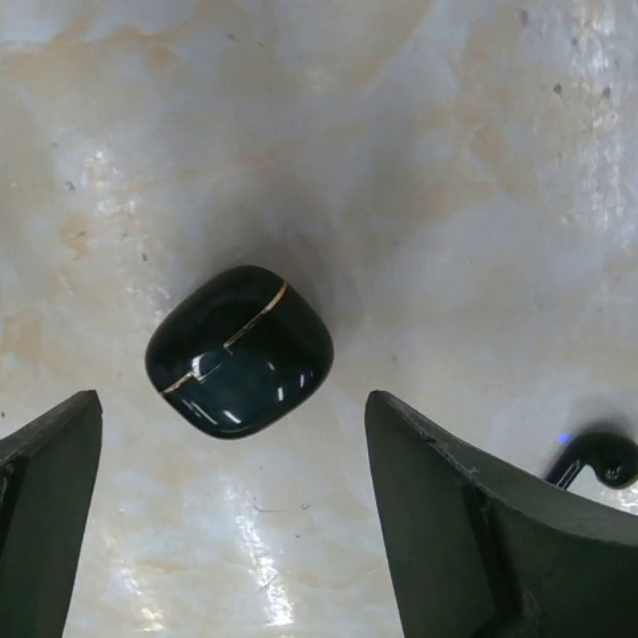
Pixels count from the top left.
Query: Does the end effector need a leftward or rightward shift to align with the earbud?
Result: right
